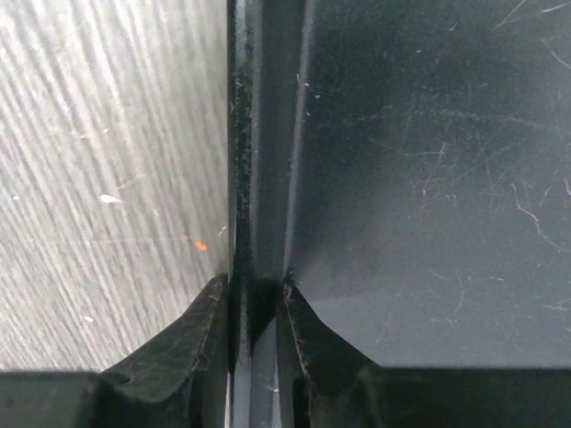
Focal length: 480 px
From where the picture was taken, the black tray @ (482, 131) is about 12 cm away.
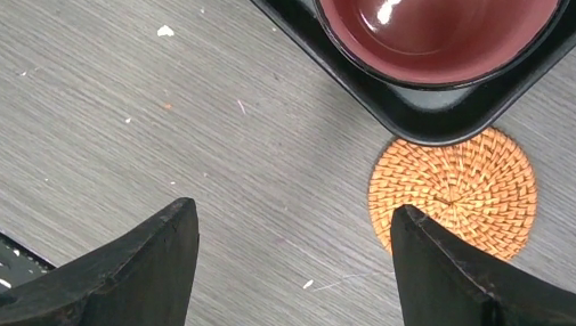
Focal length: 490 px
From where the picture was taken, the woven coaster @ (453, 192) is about 29 cm away.
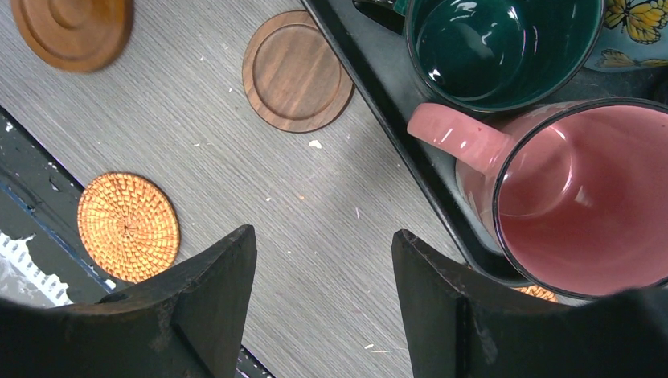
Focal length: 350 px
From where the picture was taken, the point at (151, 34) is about 29 cm away.
